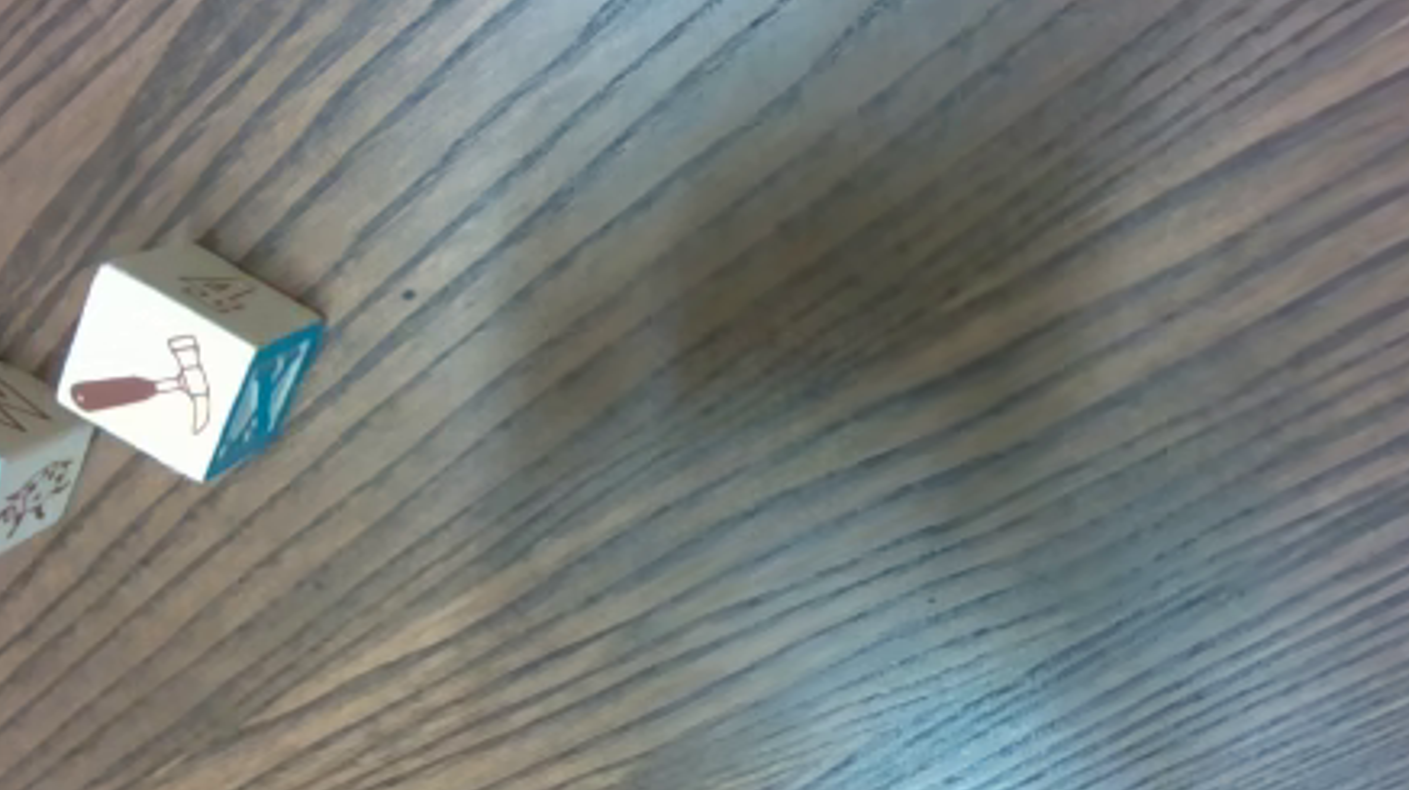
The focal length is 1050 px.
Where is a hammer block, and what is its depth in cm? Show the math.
Position in the image: (195, 343)
Endpoints: (88, 304), (286, 412)
Span in pixels = sqrt((286 - 88)^2 + (412 - 304)^2) = 226 px
Actual span: about 3.9 cm
Distance from the camera = focal length * actual span / span in pixels = 1050 * 3.9 / 226 = 18.1 cm
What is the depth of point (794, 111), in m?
0.18
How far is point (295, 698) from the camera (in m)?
0.24
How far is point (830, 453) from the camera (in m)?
0.20
